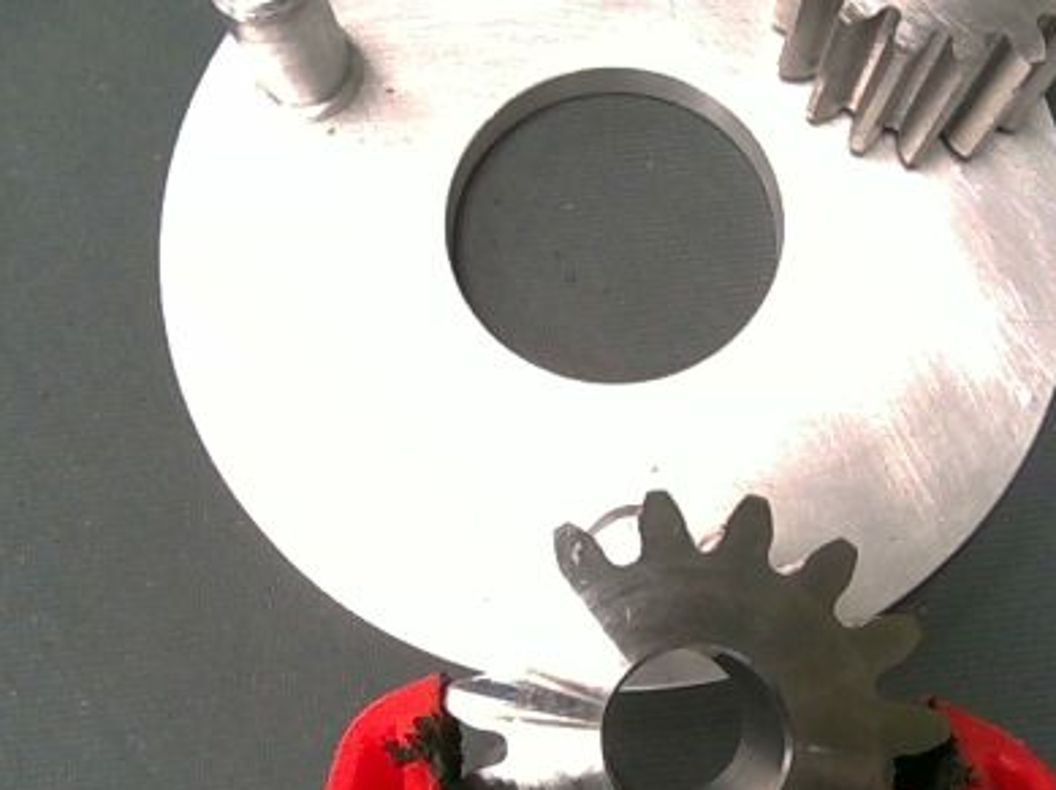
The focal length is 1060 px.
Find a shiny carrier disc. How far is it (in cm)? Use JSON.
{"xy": [332, 400], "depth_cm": 15.1}
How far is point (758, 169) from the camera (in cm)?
16.1
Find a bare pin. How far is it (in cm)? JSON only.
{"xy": [280, 23], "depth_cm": 13.6}
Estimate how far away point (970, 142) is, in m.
0.150
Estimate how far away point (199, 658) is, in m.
0.152
